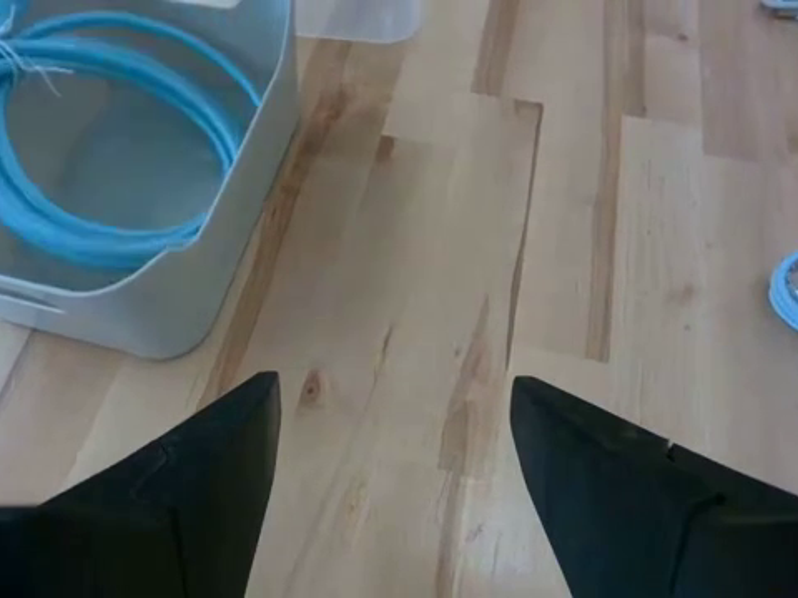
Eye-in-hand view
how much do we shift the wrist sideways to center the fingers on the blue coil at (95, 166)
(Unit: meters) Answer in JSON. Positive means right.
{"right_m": -0.153}
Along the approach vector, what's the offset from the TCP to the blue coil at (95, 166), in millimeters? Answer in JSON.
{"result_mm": 214}
